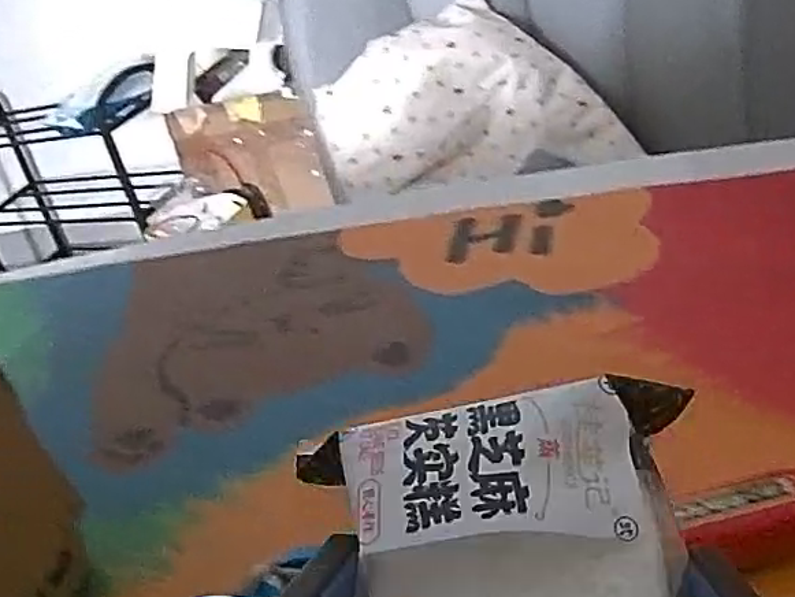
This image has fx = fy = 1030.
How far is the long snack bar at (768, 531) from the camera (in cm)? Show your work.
True span ≈ 2.4 cm
Opposite edges: (752, 476), (778, 563)
Span in the image = √((778 − 752)² + (563 − 476)²) = 91 px
Depth = focal length × true span / span in the image = 1030 × 2.4 / 91 = 27.2 cm
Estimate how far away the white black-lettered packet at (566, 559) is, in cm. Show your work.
True span ≈ 4.2 cm
Opposite edges: (360, 570), (683, 554)
Span in the image = √((683 − 360)² + (570 − 554)²) = 323 px
Depth = focal length × true span / span in the image = 1030 × 4.2 / 323 = 13.4 cm
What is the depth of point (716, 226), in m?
0.418
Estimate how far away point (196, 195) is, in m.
1.846
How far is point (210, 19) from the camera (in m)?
1.696
